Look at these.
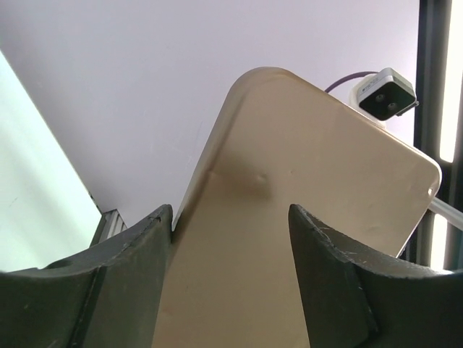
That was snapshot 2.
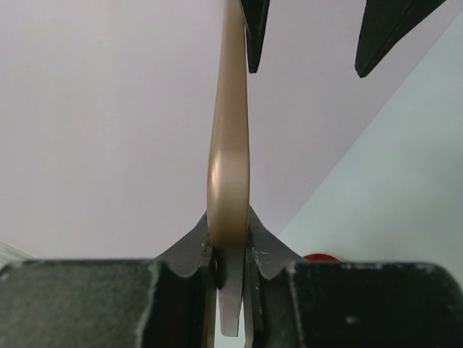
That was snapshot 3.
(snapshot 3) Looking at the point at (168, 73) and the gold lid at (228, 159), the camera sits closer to the gold lid at (228, 159).
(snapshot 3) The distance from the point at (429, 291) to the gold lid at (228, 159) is 6.2 cm.
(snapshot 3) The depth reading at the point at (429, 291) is 3.2 cm.
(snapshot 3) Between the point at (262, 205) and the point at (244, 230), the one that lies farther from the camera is the point at (262, 205).
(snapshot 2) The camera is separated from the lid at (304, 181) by 16.5 cm.
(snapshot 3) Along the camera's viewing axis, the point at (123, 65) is 58.1 cm out.
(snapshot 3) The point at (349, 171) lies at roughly 61.2 cm from the camera.
